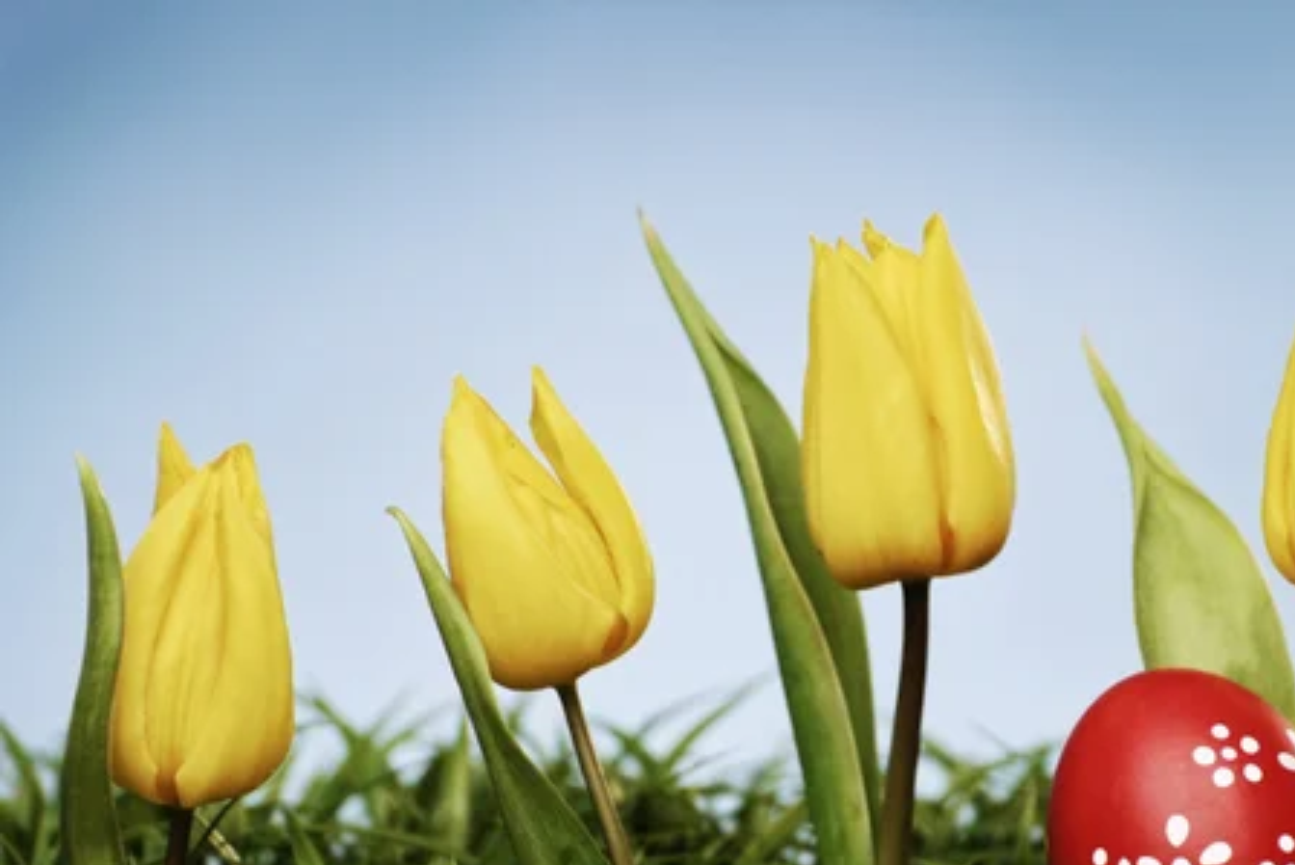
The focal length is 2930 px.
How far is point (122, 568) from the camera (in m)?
0.403
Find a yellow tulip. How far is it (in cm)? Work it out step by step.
Location: (203, 640)
Edge pixels: (195, 805), (212, 461)
Size in the image = √((212 − 195)² + (805 − 461)²) = 344 px
True size ≈ 4.7 cm
Distance from the camera = focal length × true size / size in the image = 2930 × 4.7 / 344 = 40.0 cm
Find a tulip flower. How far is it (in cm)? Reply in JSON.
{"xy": [900, 464], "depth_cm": 40.4}
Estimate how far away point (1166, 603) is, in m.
0.467
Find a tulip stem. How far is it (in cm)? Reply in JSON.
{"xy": [903, 768], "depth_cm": 42.9}
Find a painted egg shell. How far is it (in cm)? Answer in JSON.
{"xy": [1201, 846], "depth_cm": 40.5}
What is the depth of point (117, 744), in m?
0.404
